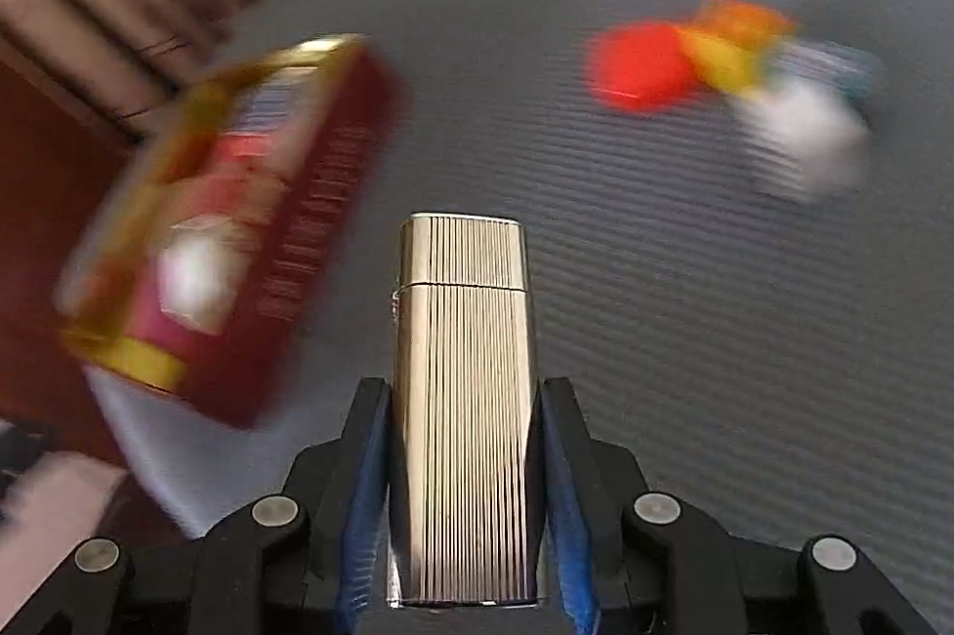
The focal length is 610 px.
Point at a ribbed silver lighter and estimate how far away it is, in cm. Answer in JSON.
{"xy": [468, 484], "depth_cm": 9.8}
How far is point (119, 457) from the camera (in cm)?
112.1
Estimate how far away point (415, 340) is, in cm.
11.1
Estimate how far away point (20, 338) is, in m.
0.924
